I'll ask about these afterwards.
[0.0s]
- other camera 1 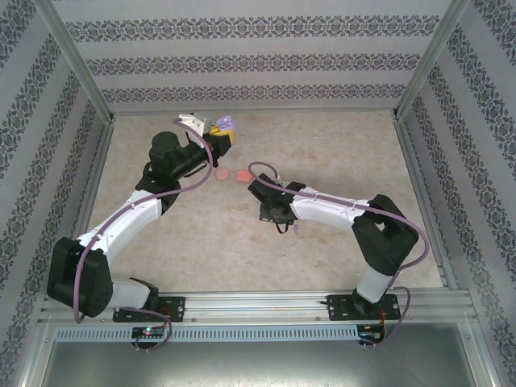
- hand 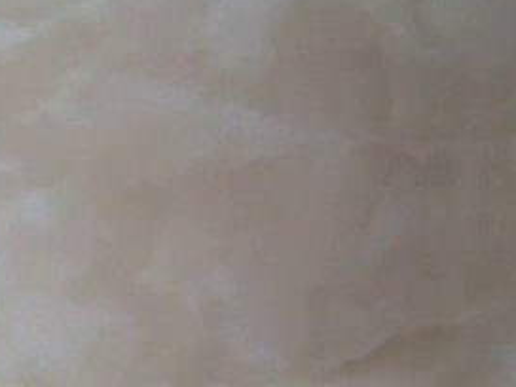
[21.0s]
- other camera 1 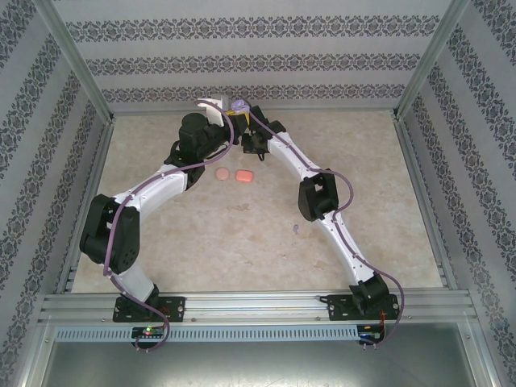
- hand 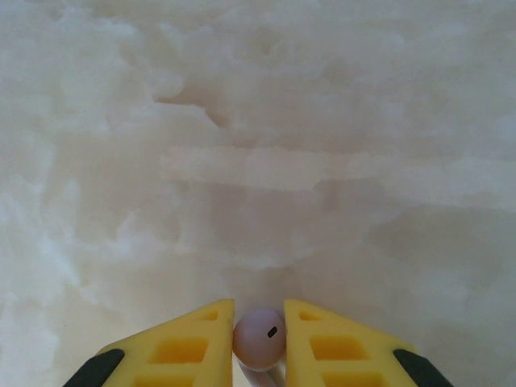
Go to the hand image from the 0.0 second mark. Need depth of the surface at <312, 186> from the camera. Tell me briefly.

In camera coordinates, the surface at <312, 186> has a depth of 12.9cm.

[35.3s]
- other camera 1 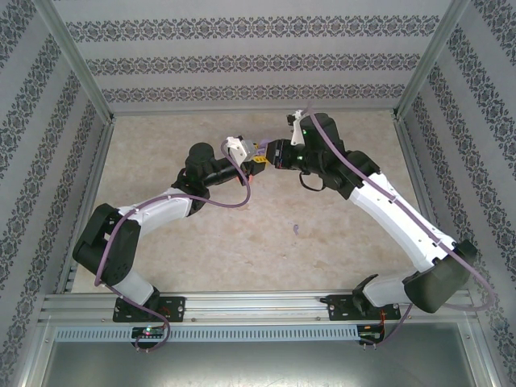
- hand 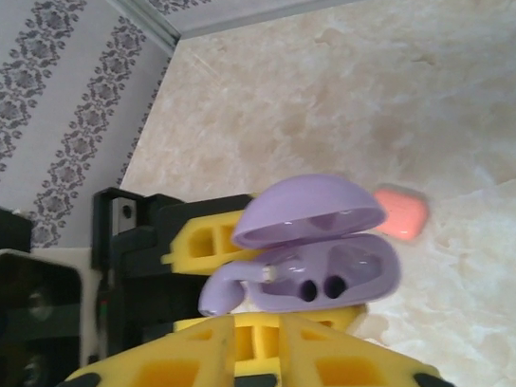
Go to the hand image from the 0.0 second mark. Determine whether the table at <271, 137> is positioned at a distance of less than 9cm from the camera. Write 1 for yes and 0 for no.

0

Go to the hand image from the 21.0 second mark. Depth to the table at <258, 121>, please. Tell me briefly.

The camera is separated from the table at <258, 121> by 10.1cm.

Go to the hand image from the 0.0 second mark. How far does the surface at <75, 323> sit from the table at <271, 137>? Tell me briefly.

The surface at <75, 323> lies at a distance from the table at <271, 137> of about 5.0cm.

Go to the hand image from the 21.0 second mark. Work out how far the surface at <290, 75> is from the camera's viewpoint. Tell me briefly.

Seen from the camera, the surface at <290, 75> lies at a depth of 10.0cm.

